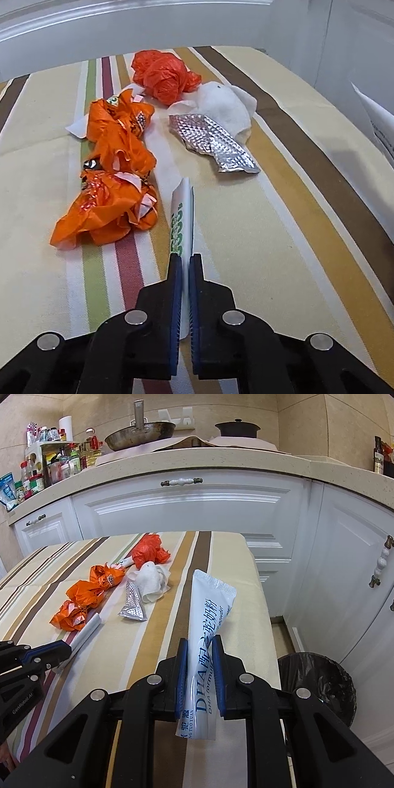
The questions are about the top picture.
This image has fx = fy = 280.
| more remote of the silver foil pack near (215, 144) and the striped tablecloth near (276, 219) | the silver foil pack |
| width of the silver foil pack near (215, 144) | 2.2 centimeters |
